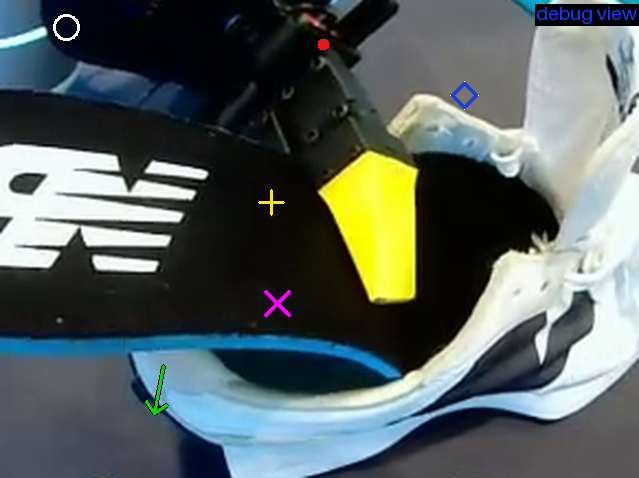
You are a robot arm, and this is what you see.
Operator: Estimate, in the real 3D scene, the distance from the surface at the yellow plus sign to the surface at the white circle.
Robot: 3.7 inches
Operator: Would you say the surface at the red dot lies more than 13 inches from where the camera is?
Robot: no
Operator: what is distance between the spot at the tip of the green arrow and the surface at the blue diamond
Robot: 11.9 inches
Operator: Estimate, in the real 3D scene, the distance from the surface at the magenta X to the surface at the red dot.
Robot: 3.7 inches
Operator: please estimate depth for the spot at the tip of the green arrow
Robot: 8.4 inches
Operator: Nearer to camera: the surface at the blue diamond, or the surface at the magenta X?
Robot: the surface at the magenta X
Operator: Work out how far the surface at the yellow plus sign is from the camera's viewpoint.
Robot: 4.5 inches
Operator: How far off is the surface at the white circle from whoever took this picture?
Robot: 4.9 inches
